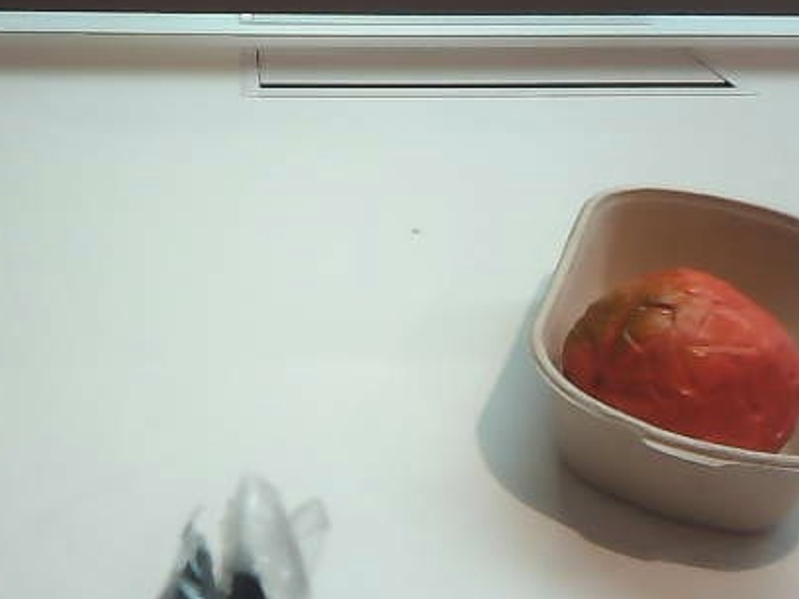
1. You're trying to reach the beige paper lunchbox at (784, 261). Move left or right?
Right.
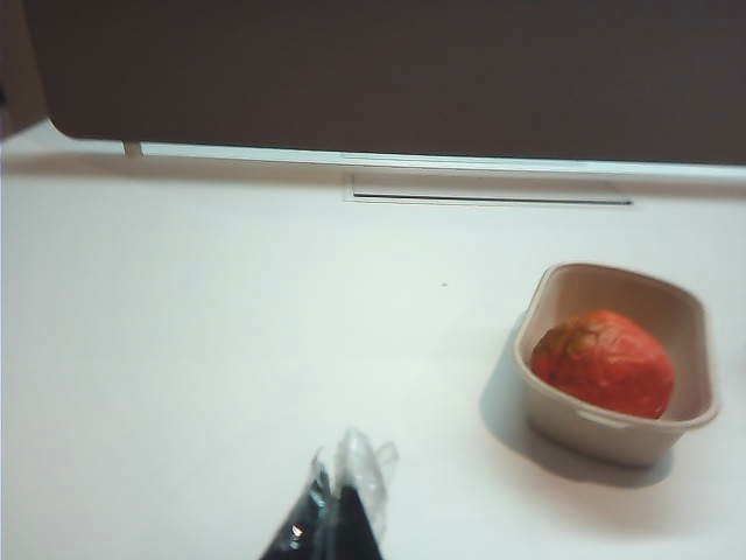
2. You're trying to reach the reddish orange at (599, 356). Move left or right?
Right.
